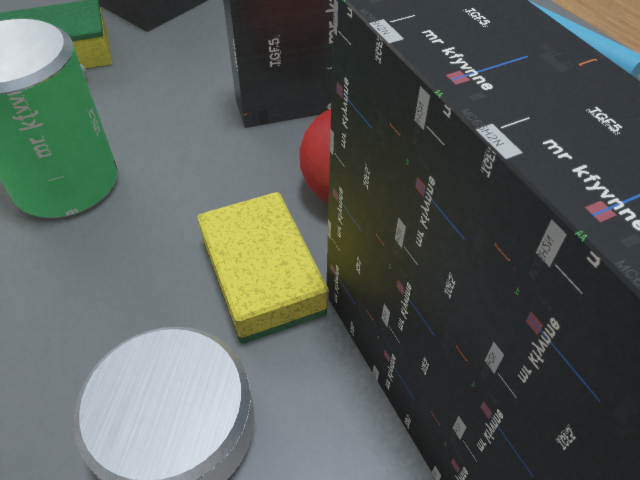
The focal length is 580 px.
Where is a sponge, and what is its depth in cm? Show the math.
Pixel: (262, 267)
Endpoints: (218, 280), (307, 248)
Span in pixels = √((307 − 218)² + (280 − 248)²) = 95 px
Actual span ≈ 5.6 cm
Distance from the camera = focal length × actual span ÷ span in pixels = 580 × 5.6 ÷ 95 = 34.2 cm
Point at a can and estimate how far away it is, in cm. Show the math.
Pixel: (165, 409)
Endpoints: (76, 403), (252, 403)
Span in pixels = 252 − 76 = 176 px
Actual span ≈ 8.4 cm
Distance from the camera = focal length × actual span ÷ span in pixels = 580 × 8.4 ÷ 176 = 27.7 cm
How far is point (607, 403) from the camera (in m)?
0.150
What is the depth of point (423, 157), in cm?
19.3
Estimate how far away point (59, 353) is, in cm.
33.7
